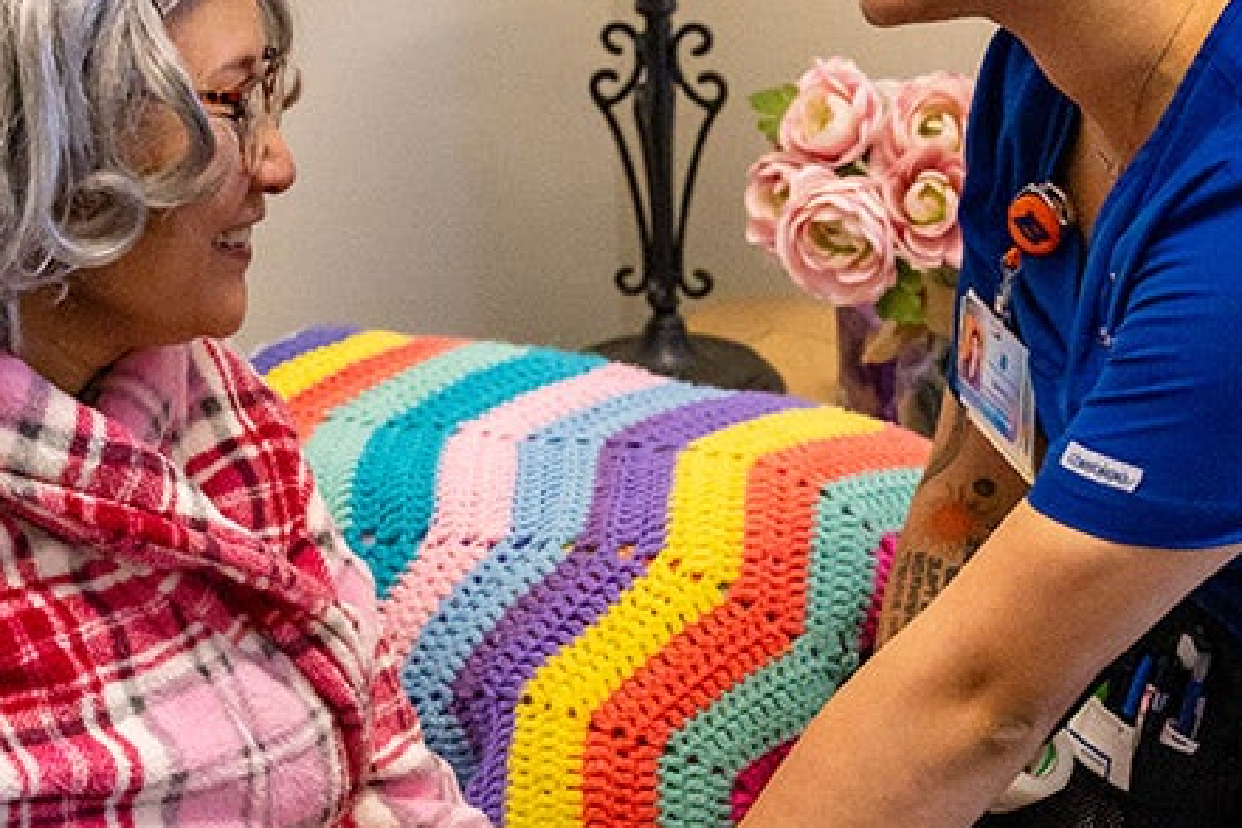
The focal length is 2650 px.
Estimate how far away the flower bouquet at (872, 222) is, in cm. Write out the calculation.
Edges: (918, 74), (884, 421)
True span: about 27.5 cm
Apparent span = sqrt((918 - 884)^2 + (421 - 74)^2) = 349 px
Depth = focal length * true span / apparent span = 2650 * 27.5 / 349 = 208.8 cm
